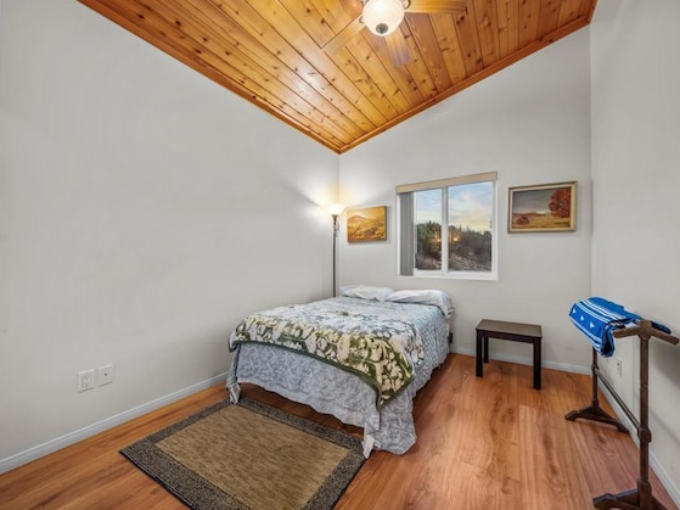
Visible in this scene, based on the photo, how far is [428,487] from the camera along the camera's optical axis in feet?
4.68

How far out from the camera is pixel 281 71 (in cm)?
266

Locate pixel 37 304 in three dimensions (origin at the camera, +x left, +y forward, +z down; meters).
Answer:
(1.71, 1.76, 0.28)

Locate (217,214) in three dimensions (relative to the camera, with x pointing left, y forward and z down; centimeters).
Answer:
(107, 265, -36)

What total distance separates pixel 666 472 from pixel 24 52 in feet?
13.2

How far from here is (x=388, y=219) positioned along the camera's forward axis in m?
3.74

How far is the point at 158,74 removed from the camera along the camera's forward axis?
7.47ft

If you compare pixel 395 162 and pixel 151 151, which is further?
pixel 395 162

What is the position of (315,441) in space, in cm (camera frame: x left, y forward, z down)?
(14, 181, 115)

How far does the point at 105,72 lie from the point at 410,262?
3.26 metres

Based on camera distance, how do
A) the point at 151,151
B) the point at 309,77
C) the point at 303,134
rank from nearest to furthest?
the point at 151,151
the point at 309,77
the point at 303,134

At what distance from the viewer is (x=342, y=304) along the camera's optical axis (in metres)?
3.07

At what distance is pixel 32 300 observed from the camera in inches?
68.8

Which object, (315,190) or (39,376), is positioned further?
(315,190)

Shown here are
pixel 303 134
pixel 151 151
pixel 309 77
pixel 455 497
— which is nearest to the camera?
pixel 455 497

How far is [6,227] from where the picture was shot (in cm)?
165

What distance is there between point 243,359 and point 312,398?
0.69 meters

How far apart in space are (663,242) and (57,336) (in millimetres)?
3389

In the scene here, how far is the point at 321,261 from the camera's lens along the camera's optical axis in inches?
153

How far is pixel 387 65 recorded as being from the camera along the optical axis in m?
2.76

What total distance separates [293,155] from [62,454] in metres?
3.05

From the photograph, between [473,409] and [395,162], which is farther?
[395,162]

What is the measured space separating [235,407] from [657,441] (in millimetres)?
2595
